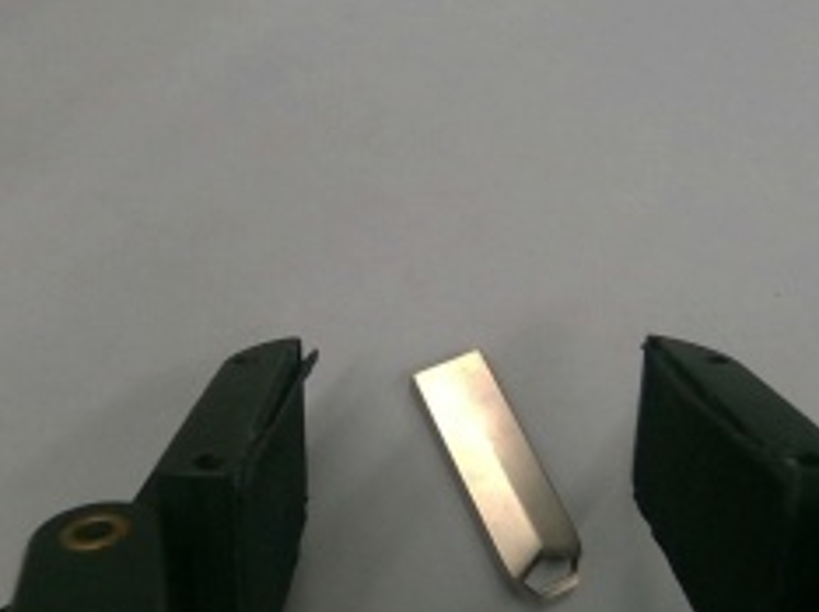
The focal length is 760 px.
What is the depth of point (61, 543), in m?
0.063
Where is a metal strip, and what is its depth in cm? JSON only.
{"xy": [516, 501], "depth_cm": 11.4}
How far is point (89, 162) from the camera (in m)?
0.132
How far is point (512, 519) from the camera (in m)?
0.113
